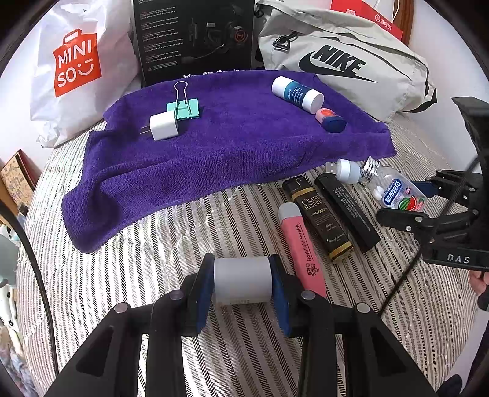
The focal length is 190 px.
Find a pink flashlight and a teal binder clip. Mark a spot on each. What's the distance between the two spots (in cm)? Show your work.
Pink flashlight: pixel (302, 244), depth: about 12.0 cm
Teal binder clip: pixel (183, 107), depth: about 20.0 cm
Offset across the image: about 19.0 cm
Depth offset = 20.0 - 12.0 = 8.0 cm
Straight-line distance = sqrt(offset across the image^2 + depth offset^2) = sqrt(19.0^2 + 8.0^2) = 20.6 cm
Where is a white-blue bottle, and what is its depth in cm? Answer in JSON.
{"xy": [298, 93], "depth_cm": 21.1}
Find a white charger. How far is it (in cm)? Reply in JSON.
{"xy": [163, 125], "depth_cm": 16.8}
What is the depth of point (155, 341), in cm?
4.8
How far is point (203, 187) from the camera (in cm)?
14.2
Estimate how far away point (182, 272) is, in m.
0.12
